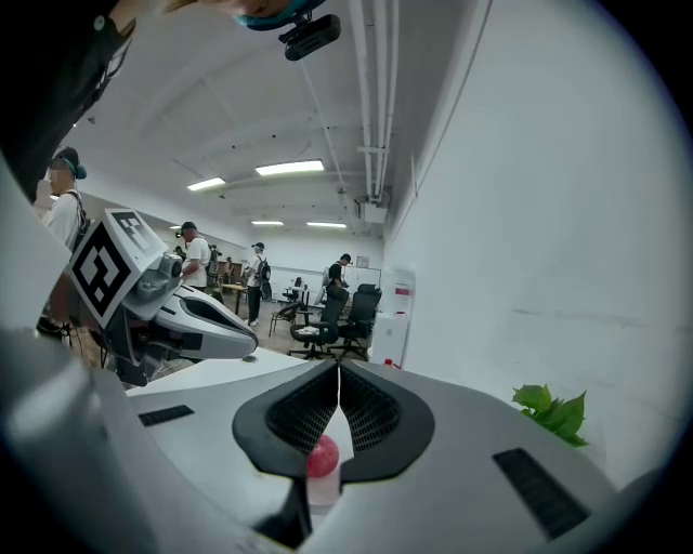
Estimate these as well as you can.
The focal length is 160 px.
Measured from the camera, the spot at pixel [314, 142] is 243 centimetres away.
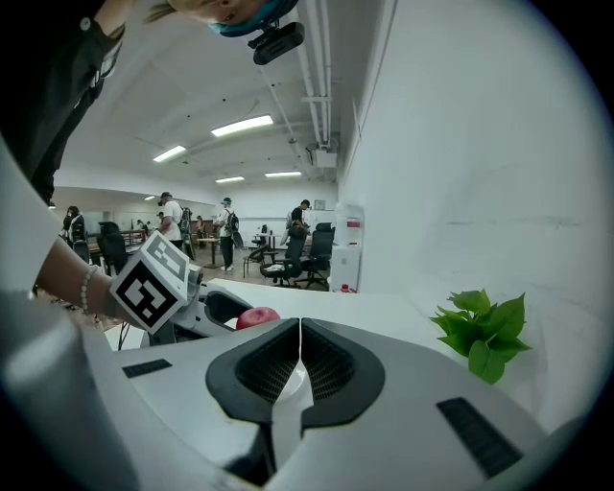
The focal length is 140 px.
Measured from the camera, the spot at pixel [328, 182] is 436 centimetres away.
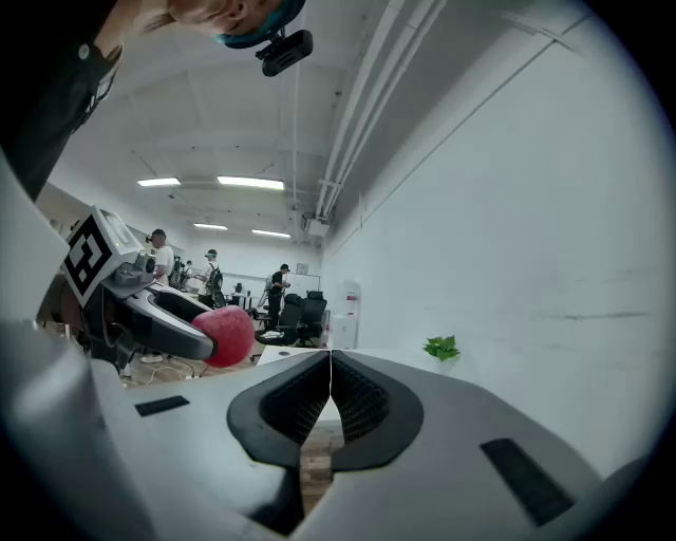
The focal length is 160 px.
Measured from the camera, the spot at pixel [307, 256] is 504 centimetres away.
